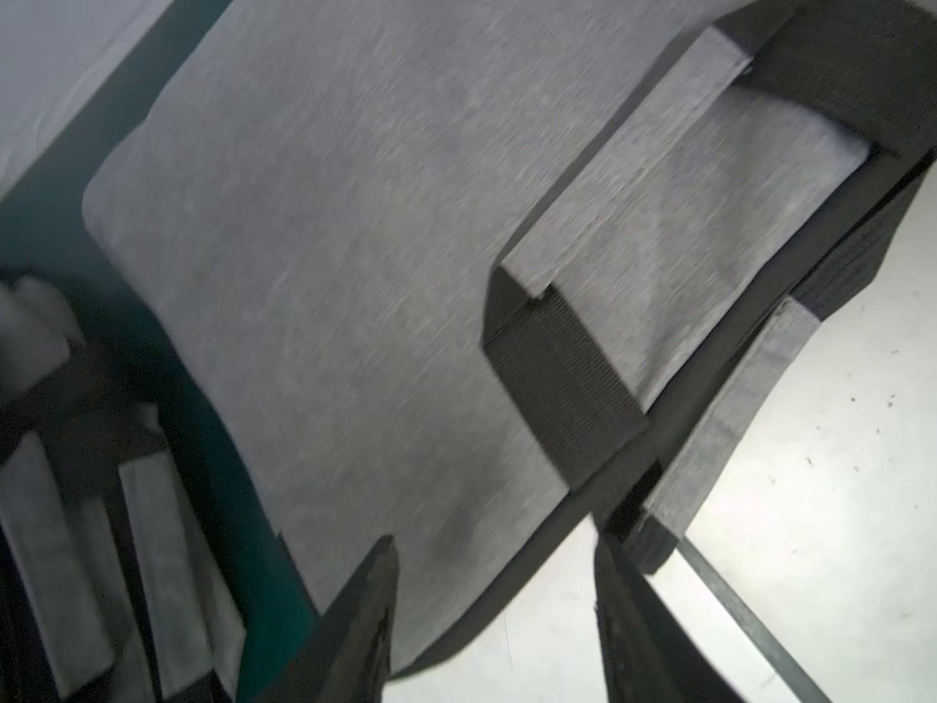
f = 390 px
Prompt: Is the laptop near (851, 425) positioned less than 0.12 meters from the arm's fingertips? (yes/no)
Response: no

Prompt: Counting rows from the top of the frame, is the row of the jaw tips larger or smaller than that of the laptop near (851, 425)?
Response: larger

